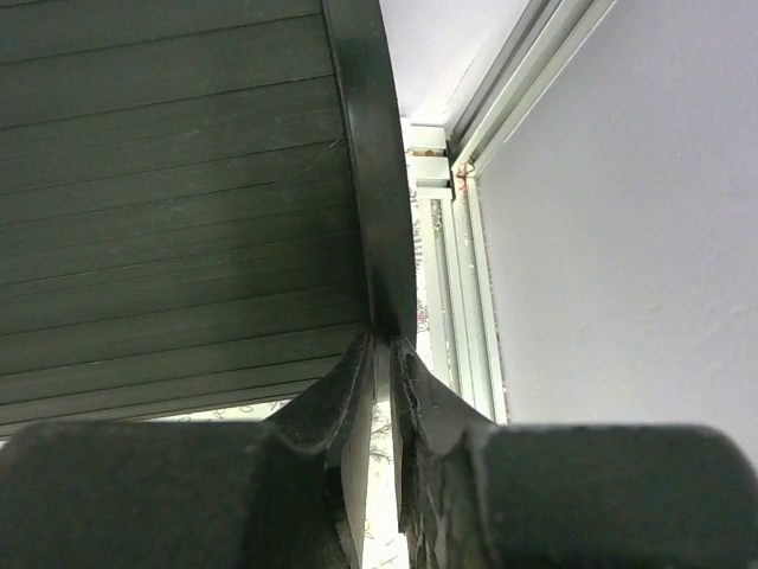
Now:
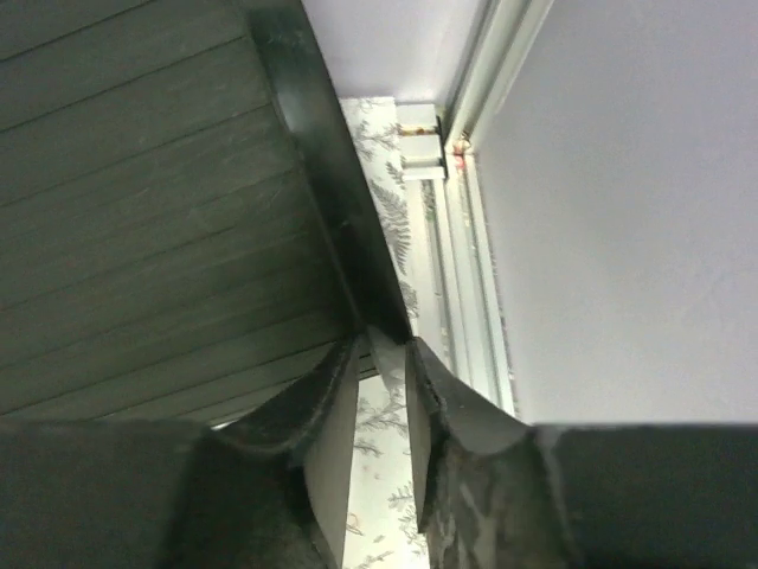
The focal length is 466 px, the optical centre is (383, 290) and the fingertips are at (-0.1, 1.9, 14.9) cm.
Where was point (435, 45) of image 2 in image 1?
[456, 77]
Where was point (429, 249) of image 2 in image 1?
[436, 265]
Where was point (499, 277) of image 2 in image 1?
[495, 296]
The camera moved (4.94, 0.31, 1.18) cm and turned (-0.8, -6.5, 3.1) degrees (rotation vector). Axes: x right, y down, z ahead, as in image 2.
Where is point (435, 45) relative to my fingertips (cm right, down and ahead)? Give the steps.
Same point in image 1: (456, 77)
Lens distortion: small
Corrected for the turn = (456, 77) rotated by (0.8, 6.5, -3.1) degrees = (500, 59)
Shift in x = 500 - 435 = 65 px
Pixels from centre = 500 - 383 = 117 px
Depth = (focal length · move right - pixels from centre · move ahead) / shift = (466 · 4.94 - 117 · 1.18) / 65 = (2302.04 - 138.06) / 65 = 2163.98 / 65 = 33.3 cm
Right of the camera ≈ 3.8 cm
Down from the camera ≈ -17.7 cm
From the fingertips = (right, down, depth) - fingertips = (3.8, -17.7, 33.3) - (-0.1, 1.9, 14.9) = (3.9, -19.6, 18.4) cm
Would the fingertips close on that exact spot? no
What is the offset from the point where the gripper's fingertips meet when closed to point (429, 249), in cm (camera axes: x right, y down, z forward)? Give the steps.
Same point in image 1: (436, 265)
Lens distortion: small
Corrected for the turn = (436, 265) rotated by (0.8, 6.5, -3.1) degrees = (489, 254)
Shift in x = 489 - 429 = 60 px
Pixels from centre = 489 - 383 = 106 px
Depth = (focal length · move right - pixels from centre · move ahead) / shift = (466 · 4.94 - 106 · 1.18) / 60 = (2302.04 - 125.08) / 60 = 2176.96 / 60 = 36.3 cm
Right of the camera = (x - centre x) · depth / focal length = (429 - 383) · 36.3 / 466 = 3.6 cm
Down from the camera = (y - centre y) · depth / focal length = (249 - 290) · 36.3 / 466 = -3.2 cm
From the fingertips = (right, down, depth) - fingertips = (3.6, -3.2, 36.3) - (-0.1, 1.9, 14.9) = (3.7, -5.1, 21.4) cm
Would the fingertips close on that exact spot? no
